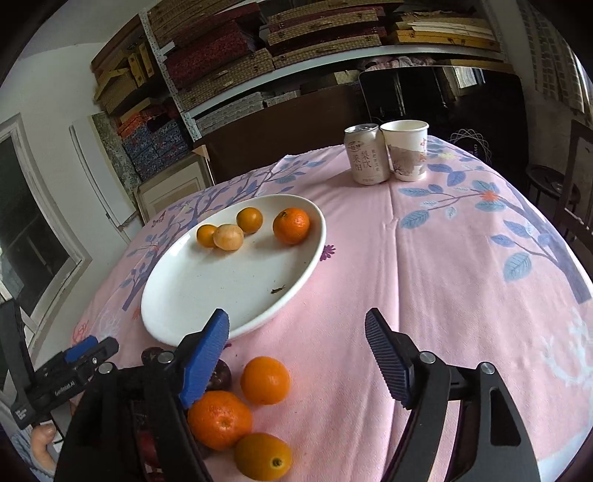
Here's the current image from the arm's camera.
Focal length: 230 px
1. Does the paper cup sit sideways between the pale yellow-tan round fruit seen at (229, 237) and the image's right edge?
yes
2. If a detector's box slid from the paper cup onto the pale yellow-tan round fruit seen at (229, 237) by mistake, did it slide left or right?
left
3. A vertical line starts at the photo's centre and slides sideways. To cross the white plate seen at (174, 297) before reaching a side edge, which way should it slide, right or left?
left
